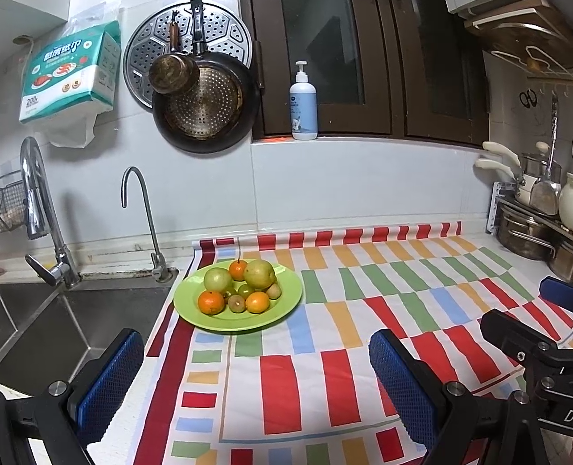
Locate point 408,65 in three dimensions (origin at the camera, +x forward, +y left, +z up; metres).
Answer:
(0.600, -0.348, 0.463)

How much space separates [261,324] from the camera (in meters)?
0.37

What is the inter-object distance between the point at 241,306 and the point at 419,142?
630 millimetres

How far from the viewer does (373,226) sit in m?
0.66

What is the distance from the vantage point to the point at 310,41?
1.886ft

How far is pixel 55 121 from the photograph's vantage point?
401mm

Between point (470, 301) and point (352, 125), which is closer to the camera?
point (470, 301)

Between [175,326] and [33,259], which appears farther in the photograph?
[33,259]

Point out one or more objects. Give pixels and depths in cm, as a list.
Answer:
- steel double sink (36, 329): 36.8 cm
- pump bottle (304, 104): 56.4 cm
- bright patterned cloth (304, 395): 27.2 cm
- green plate (292, 301): 42.3 cm

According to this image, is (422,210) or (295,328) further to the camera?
(422,210)

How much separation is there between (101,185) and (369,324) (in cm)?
66.1

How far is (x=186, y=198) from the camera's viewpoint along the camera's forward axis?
604 mm

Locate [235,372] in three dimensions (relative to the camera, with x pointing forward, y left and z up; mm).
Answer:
(305, 61, -175)

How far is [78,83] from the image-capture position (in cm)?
36.5

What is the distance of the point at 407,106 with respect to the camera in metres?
0.64

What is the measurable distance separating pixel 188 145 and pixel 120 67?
0.905ft

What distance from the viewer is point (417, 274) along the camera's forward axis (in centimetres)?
51.4

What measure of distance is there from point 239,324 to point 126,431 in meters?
0.21
